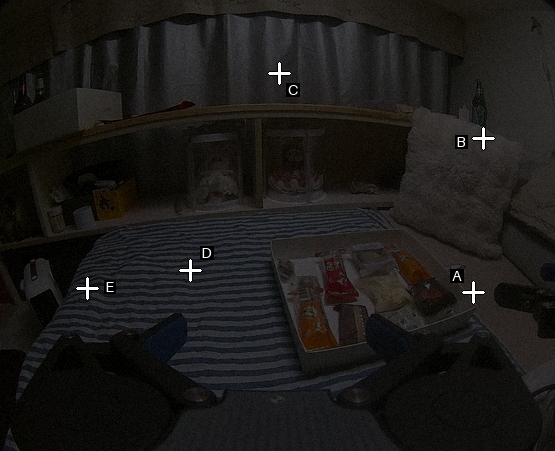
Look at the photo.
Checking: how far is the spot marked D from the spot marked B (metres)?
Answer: 0.826
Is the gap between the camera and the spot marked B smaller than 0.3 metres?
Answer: no
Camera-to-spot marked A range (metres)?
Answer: 0.477
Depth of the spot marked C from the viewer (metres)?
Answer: 0.907
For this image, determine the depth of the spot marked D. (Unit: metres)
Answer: 0.510
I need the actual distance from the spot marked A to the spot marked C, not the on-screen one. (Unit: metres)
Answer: 0.939
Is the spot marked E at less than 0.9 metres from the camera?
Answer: yes
